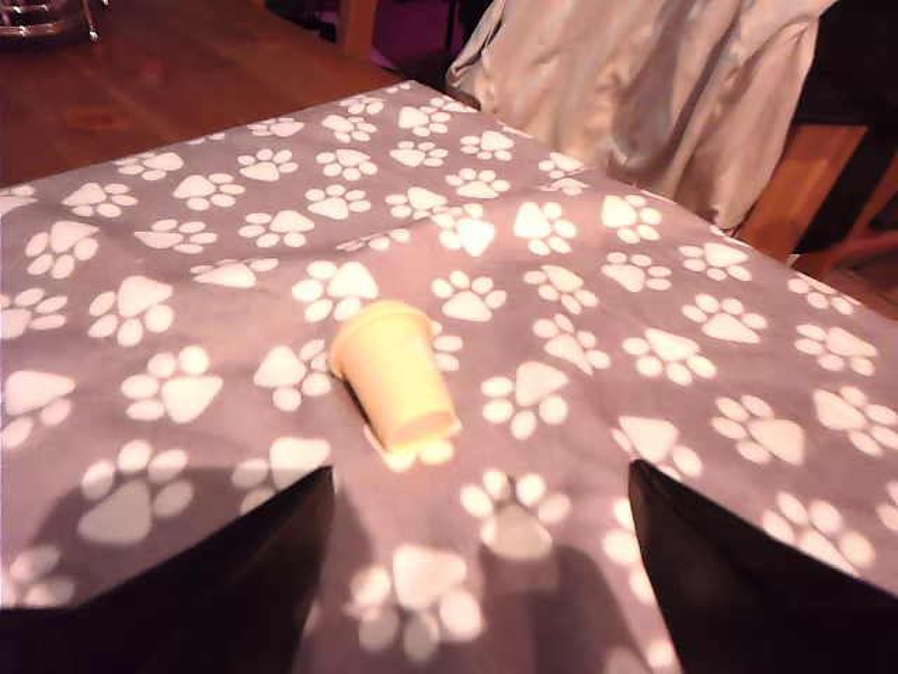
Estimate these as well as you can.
- width across the pale yellow coffee cup at x=382, y=351: 0.028m.
- the pale yellow coffee cup at x=382, y=351 length: 0.049m.
